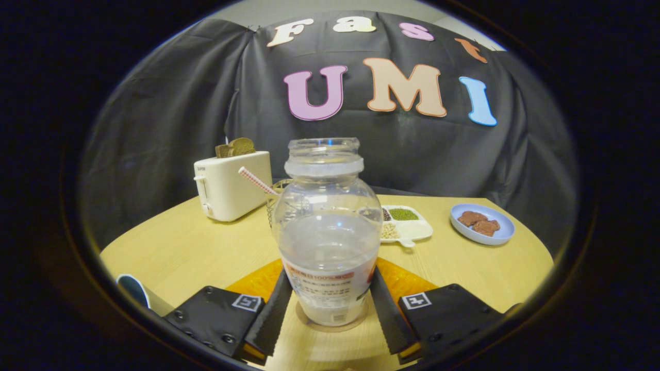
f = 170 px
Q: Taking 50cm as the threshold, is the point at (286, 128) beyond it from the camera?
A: yes
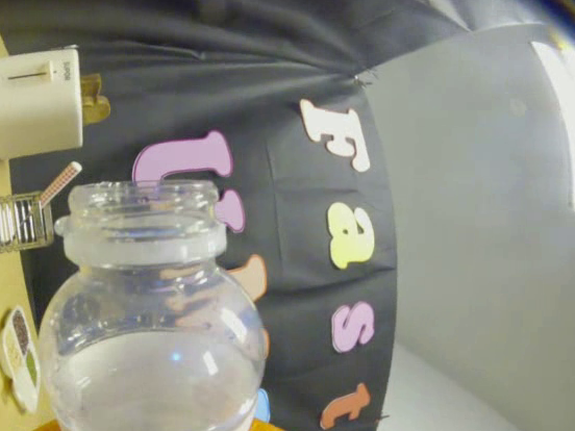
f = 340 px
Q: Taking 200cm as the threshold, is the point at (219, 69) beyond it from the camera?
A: no
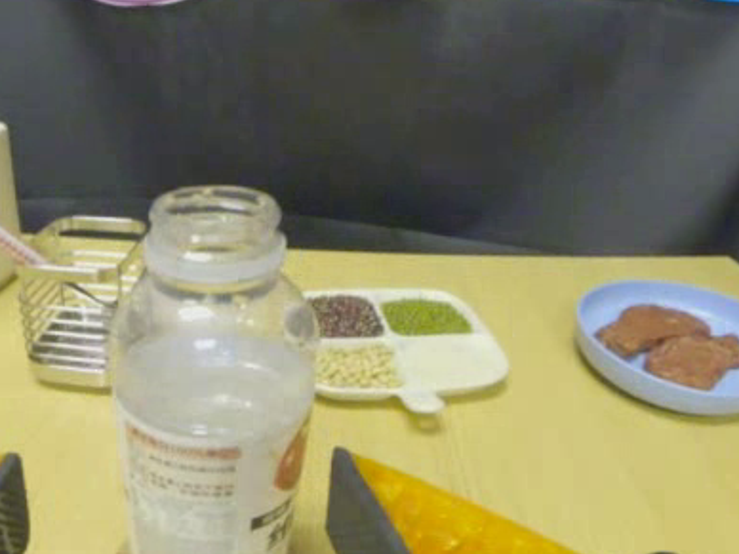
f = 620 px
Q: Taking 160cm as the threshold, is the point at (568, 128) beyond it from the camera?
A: no
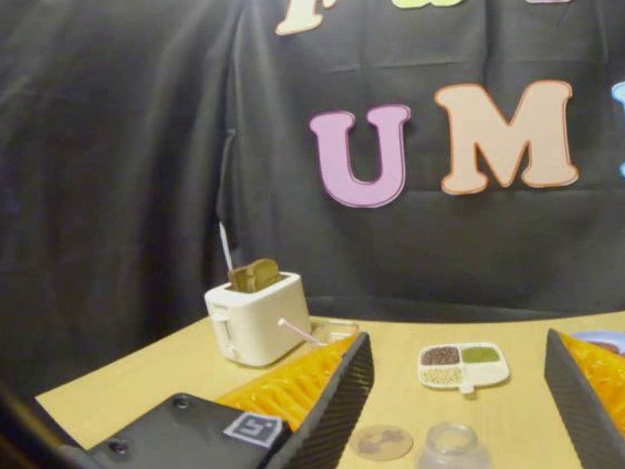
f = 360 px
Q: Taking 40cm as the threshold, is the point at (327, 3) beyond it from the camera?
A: yes
